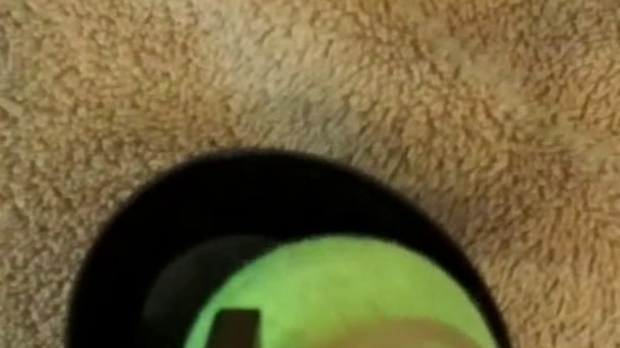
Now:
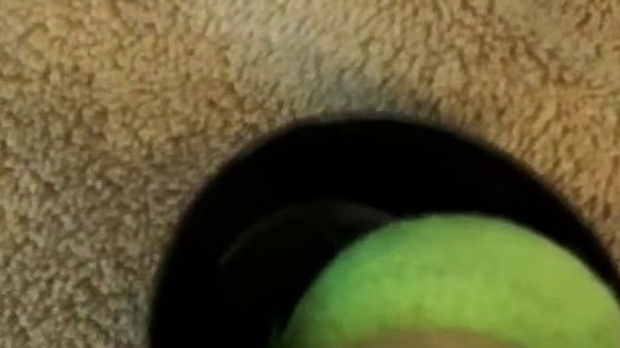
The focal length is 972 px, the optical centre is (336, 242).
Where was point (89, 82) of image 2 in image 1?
[110, 117]
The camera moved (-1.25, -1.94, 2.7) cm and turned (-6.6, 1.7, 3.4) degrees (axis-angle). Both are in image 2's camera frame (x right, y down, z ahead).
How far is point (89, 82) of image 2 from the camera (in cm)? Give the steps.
In image 1: (110, 117)
Lens distortion: small
With the camera's turn undone = (110, 117) rotated by (6.6, -1.7, -3.4) degrees = (64, 15)
Shift in y = 15 - 82 = -67 px
Pixels from centre = 15 - 242 = -227 px
Depth = (focal length * move down - pixels from centre * move ahead) / shift = (972 * (-1.94) - (-227) * 2.7) / (-67) = (-1885.68 - (-612.9)) / (-67) = -1272.78 / (-67) = 19.0 cm
